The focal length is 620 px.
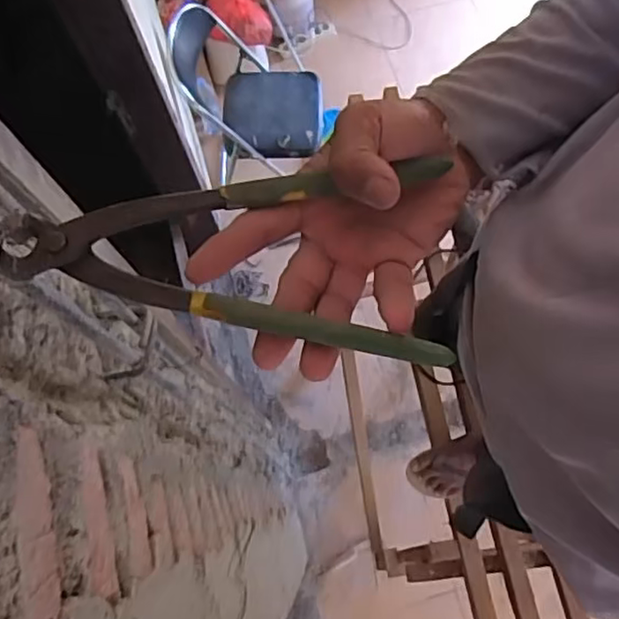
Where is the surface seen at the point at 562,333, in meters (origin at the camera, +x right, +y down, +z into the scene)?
(0.115, 0.010, 0.280)

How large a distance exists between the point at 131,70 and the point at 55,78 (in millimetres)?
191

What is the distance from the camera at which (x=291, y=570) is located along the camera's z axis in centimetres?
220.5

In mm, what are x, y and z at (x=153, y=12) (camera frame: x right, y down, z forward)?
(-557, -1074, 2232)

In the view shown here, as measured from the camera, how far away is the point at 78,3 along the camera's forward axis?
1338 mm

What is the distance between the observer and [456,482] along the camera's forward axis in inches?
46.36

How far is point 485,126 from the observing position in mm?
344

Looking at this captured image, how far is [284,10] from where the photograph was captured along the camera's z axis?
2.64 meters

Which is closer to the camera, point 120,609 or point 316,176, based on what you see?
point 316,176

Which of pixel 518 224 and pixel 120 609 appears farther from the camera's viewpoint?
pixel 120 609

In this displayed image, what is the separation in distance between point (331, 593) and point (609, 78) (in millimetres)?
2184

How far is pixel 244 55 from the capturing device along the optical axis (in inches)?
92.67

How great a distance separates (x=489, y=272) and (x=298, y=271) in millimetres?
109

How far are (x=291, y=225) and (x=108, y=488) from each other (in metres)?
0.23

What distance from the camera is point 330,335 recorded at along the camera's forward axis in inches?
11.35

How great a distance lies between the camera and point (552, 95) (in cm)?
34.6

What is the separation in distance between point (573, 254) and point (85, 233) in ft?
0.77

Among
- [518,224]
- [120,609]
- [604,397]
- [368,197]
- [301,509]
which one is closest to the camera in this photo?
[604,397]

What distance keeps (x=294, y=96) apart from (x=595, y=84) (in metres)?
2.15

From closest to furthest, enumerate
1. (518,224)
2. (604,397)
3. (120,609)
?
(604,397)
(518,224)
(120,609)

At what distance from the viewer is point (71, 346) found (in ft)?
1.56

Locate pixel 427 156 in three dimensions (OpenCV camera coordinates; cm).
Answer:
(6.1, -8.0, 31.9)
